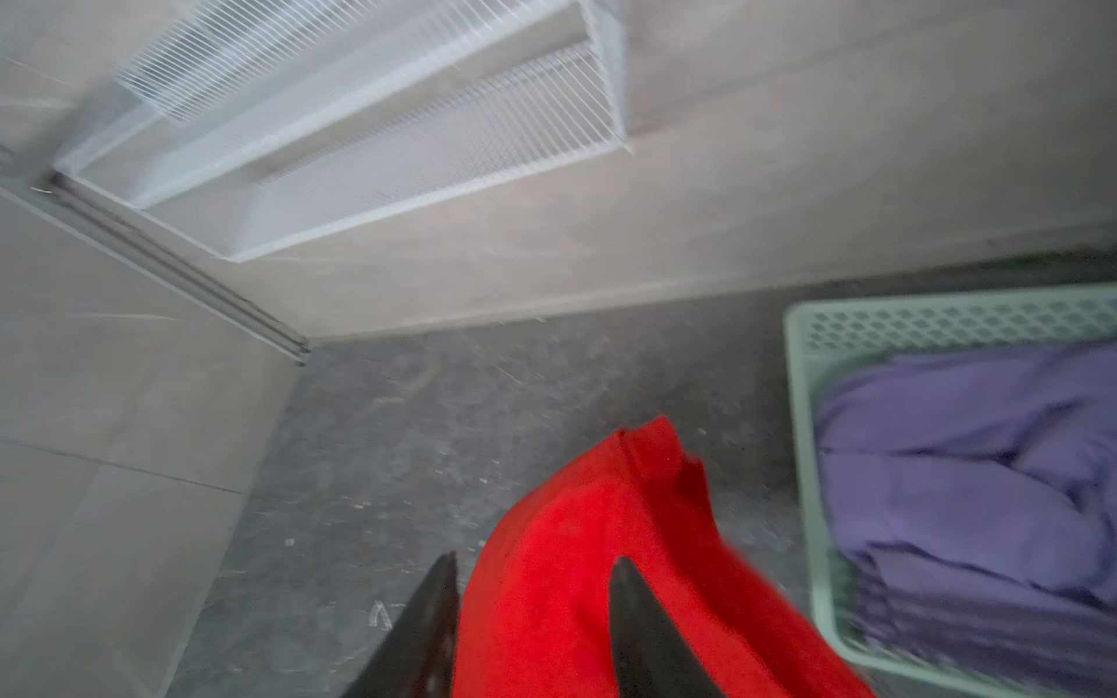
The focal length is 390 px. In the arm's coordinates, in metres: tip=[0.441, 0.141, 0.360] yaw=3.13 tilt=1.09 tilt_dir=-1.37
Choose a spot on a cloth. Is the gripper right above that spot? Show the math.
Cloth: at (967, 444)
Spot straight below the gripper: (673, 609)
Error right in the picture ≈ 0.252 m
Error up in the picture ≈ 0.101 m
Picture right, in the arm's axes = (cos(yaw), sin(yaw)) = (cos(3.13), sin(3.13)) = (-1.000, 0.012)
Picture up, in the arm's axes = (-sin(yaw), cos(yaw)) = (-0.012, -1.000)
Move = error right × picture right + error up × picture up = 0.252 × (-1.000, 0.012) + 0.101 × (-0.012, -1.000) = (-0.253, -0.098) m
Goal = tip + move = (0.441, 0.141) + (-0.253, -0.098) = (0.188, 0.043) m
Length of the move = √((-0.253)² + (-0.098)²) = 0.271 m
Lined up (within 0.02 m)? 0.271 ≥ 0.02, so no
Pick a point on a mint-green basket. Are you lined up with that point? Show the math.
Mint-green basket: at (843, 335)
Spot straight below the gripper: (673, 609)
Error right in the picture ≈ 0.199 m
Error up in the picture ≈ 0.200 m
Picture right, in the arm's axes = (cos(yaw), sin(yaw)) = (cos(3.13), sin(3.13)) = (-1.000, 0.012)
Picture up, in the arm's axes = (-sin(yaw), cos(yaw)) = (-0.012, -1.000)
Move = error right × picture right + error up × picture up = 0.199 × (-1.000, 0.012) + 0.200 × (-0.012, -1.000) = (-0.201, -0.198) m
Goal = tip + move = (0.441, 0.141) + (-0.201, -0.198) = (0.240, -0.057) m
Length of the move = √((-0.201)² + (-0.198)²) = 0.282 m
Lined up (within 0.02 m)? 0.282 ≥ 0.02, so no
